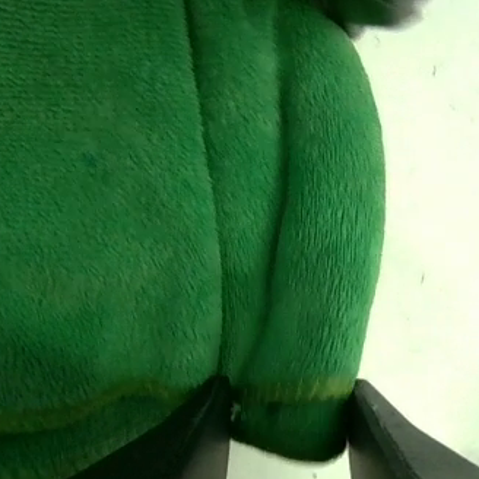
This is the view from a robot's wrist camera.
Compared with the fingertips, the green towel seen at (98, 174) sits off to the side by thirty-nine millimetres left.
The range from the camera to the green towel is one hundred nineteen millimetres.
